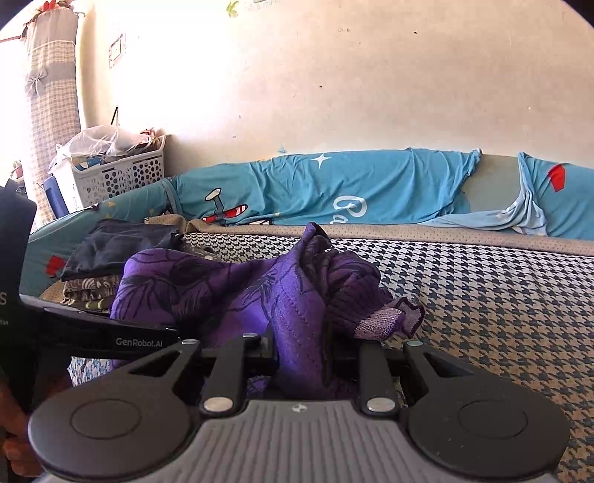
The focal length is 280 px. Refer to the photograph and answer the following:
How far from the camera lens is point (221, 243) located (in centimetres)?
65.0

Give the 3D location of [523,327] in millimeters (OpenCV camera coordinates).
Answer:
(281, 88, 251)

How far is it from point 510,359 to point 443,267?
20.8 centimetres

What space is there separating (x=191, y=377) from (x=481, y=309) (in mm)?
360

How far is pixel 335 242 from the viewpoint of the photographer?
1.853ft

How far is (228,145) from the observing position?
0.803m

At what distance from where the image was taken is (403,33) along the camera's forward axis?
461 millimetres

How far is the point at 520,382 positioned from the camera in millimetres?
191

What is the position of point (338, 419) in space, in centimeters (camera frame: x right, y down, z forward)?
(0.9, 3.5, 5.3)

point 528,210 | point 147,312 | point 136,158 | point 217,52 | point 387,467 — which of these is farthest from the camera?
point 136,158

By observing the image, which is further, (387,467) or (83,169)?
(83,169)

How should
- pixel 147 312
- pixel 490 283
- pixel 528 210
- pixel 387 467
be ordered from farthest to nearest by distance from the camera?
pixel 528 210 > pixel 490 283 > pixel 147 312 > pixel 387 467

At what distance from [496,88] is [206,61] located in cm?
84.9

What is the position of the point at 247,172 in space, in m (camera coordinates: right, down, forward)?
(-0.135, -0.223, 0.706)

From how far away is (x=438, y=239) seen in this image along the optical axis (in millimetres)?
485

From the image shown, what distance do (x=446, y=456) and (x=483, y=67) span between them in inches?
28.50

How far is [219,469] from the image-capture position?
0.037 meters

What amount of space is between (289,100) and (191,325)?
0.659 m

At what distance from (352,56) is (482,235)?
0.512 metres

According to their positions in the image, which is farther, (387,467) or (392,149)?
(392,149)

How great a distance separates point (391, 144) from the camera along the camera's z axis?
23.62 inches

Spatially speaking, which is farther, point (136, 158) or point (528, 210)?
point (136, 158)

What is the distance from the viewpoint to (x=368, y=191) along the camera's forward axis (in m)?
0.572
